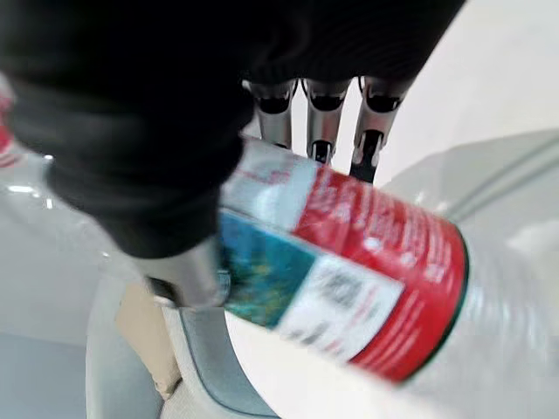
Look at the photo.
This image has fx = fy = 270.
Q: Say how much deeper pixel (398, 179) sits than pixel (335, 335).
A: 13.6 cm
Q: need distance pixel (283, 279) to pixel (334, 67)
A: 6.2 cm
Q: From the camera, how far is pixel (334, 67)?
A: 7.2 cm
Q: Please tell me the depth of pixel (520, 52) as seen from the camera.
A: 17.8 cm
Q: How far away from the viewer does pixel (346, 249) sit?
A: 8.6 cm
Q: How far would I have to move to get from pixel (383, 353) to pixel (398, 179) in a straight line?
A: 17.3 cm
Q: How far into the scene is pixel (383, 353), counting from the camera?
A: 9.4 cm
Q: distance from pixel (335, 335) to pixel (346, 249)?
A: 3.1 cm
